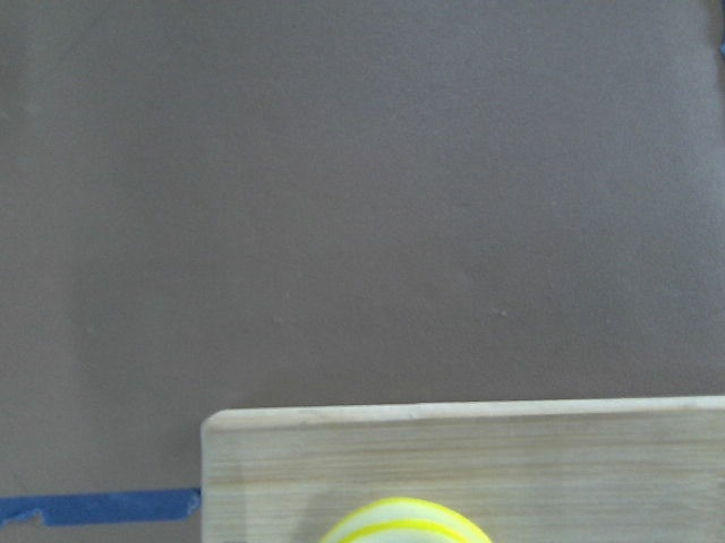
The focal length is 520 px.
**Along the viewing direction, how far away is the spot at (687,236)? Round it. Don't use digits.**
eighteen centimetres

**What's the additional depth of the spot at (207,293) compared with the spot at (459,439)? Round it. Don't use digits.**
three centimetres

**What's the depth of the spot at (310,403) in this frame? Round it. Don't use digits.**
eighteen centimetres

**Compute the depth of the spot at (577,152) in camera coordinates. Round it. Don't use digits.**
eighteen centimetres

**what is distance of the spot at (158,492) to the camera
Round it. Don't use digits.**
eighteen centimetres

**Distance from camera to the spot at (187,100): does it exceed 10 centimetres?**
yes

